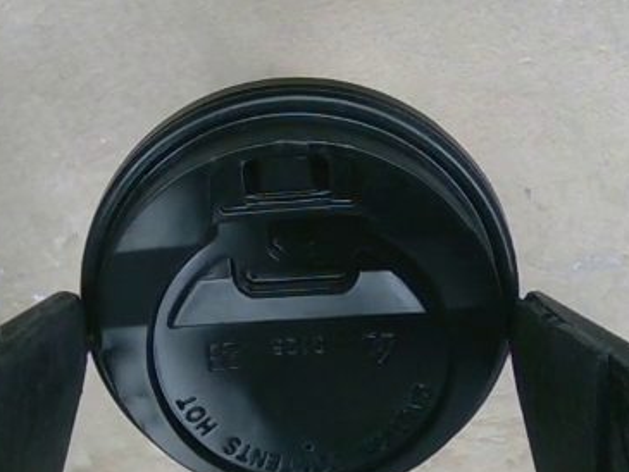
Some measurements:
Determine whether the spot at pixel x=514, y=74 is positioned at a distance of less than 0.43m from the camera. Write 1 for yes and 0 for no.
1
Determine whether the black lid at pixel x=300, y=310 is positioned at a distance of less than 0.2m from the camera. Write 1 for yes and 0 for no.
1
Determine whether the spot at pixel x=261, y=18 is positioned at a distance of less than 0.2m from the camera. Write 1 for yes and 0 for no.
0
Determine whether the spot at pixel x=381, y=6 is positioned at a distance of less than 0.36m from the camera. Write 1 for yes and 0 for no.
1
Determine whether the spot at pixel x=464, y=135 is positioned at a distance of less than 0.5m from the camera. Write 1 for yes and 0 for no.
1
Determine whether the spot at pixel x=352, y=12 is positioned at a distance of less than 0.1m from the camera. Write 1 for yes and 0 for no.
0
